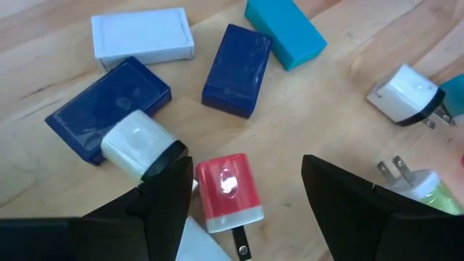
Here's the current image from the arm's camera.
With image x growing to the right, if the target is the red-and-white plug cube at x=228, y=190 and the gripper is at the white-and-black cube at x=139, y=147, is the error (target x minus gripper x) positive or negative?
positive
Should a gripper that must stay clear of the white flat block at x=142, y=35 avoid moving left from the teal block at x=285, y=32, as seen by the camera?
yes
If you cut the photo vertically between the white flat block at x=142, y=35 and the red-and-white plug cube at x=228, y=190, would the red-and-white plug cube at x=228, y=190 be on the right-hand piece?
yes
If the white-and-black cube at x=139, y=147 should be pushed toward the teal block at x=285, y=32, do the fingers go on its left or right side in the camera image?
left
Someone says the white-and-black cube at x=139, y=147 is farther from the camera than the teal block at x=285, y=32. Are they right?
no
